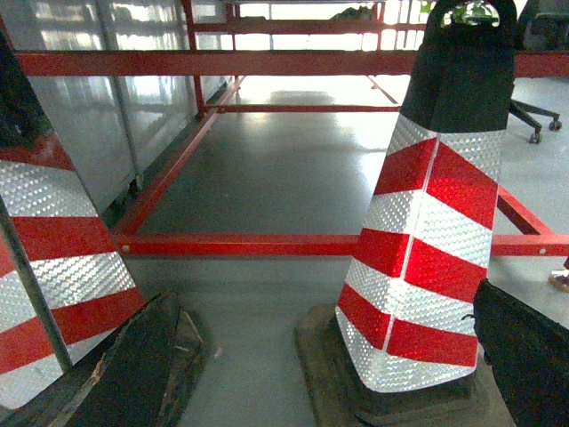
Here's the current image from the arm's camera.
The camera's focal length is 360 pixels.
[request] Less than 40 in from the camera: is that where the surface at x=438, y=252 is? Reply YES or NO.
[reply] YES
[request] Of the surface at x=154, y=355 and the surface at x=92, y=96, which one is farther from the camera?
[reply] the surface at x=92, y=96
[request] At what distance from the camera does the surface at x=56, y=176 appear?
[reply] around 18.5 in
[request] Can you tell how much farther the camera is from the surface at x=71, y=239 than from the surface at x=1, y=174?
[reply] around 3.5 in
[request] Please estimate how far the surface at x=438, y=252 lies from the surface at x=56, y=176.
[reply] around 20.5 in
